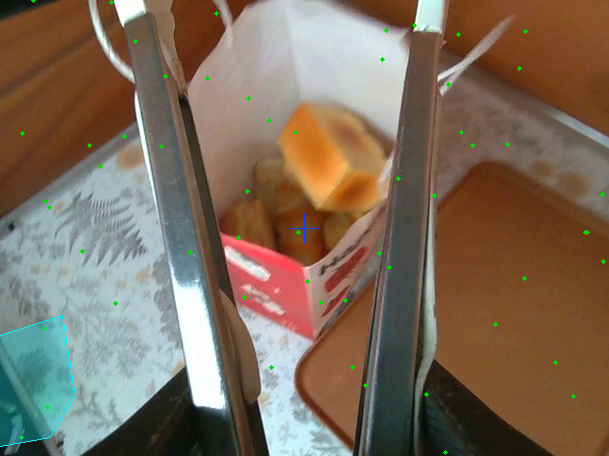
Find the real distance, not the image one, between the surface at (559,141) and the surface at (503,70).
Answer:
138 mm
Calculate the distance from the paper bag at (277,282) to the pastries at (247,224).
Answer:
85 mm
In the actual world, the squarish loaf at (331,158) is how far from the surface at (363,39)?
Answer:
99 mm
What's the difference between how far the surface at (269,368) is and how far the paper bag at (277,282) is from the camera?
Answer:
164 mm
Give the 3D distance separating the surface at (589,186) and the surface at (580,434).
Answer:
288 mm
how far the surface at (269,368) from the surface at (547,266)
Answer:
333 mm
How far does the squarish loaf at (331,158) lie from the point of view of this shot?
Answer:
329 mm
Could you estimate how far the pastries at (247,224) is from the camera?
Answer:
361 mm
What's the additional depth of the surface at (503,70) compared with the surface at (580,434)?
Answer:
210 mm
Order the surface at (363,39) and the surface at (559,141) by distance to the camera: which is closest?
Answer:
the surface at (363,39)
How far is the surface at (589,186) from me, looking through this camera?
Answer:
513 mm
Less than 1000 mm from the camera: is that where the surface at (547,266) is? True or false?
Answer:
true
